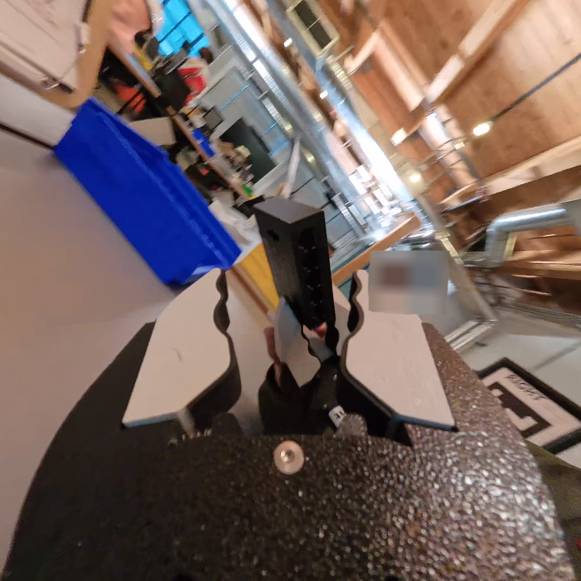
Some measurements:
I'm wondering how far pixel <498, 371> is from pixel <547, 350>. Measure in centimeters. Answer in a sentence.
From pixel <547, 350> to pixel <498, 371> it is 318.2 centimeters.
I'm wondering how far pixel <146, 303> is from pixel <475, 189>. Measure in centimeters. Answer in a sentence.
From pixel <475, 189> to pixel <146, 303> it is 400.0 centimeters.
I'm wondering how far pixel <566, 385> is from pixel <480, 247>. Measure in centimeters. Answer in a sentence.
From pixel <480, 247> to pixel <566, 385> it is 194.4 centimeters.
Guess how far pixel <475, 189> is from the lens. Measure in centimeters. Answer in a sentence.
The camera sees pixel <475, 189> at a depth of 311.4 centimeters.
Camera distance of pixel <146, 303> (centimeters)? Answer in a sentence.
Along the camera's viewing axis, pixel <146, 303> is 33.5 centimeters out.
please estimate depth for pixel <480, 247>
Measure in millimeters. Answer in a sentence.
Looking through the camera, pixel <480, 247> is about 3547 millimeters away.
